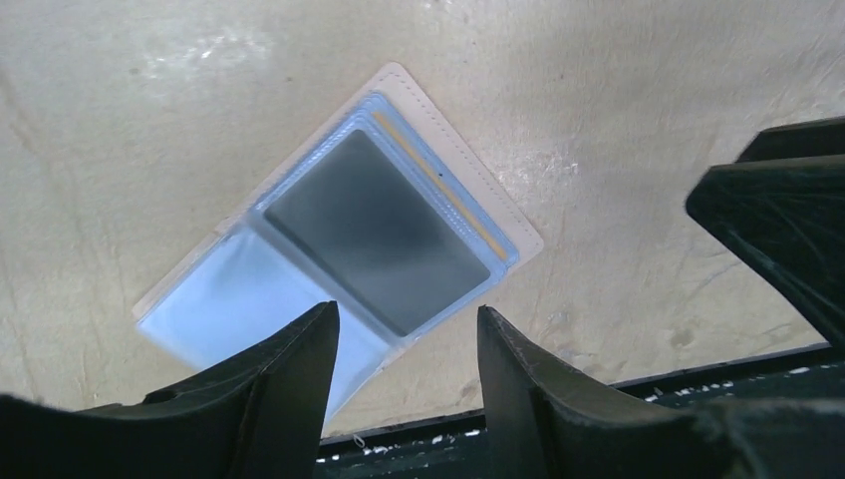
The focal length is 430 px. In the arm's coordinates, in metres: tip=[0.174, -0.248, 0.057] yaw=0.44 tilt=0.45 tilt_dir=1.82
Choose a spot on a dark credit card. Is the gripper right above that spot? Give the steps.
Dark credit card: pixel (379, 230)
Spot straight below the gripper: (400, 256)
Error right in the picture ≈ -0.008 m
Error up in the picture ≈ 0.013 m
Picture right, in the arm's axes = (cos(yaw), sin(yaw)) = (cos(0.44), sin(0.44)) = (0.905, 0.426)
Picture up, in the arm's axes = (-sin(yaw), cos(yaw)) = (-0.426, 0.905)
Move = error right * picture right + error up * picture up = -0.008 * (0.905, 0.426) + 0.013 * (-0.426, 0.905) = (-0.013, 0.008) m
Goal = tip + move = (0.174, -0.248) + (-0.013, 0.008) = (0.161, -0.240) m
Distance to move = sqrt((-0.013)^2 + 0.008^2) = 0.015 m
Lined up (within 0.02 m)? 0.015 < 0.02, so yes
